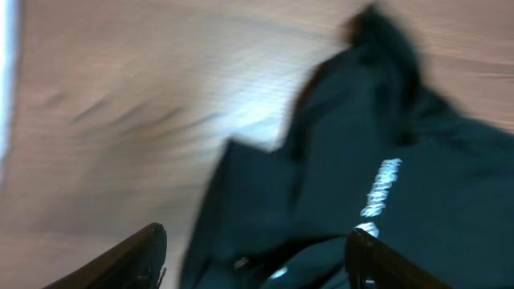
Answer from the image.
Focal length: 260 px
How far left or right should I steer the arm to line up with the dark fabric near (386,164)? Roughly is fine.
=> 14 cm right, roughly.
30 cm forward along the gripper axis — would that still leave it short of the dark fabric near (386,164)? Answer yes or no.
=> No.
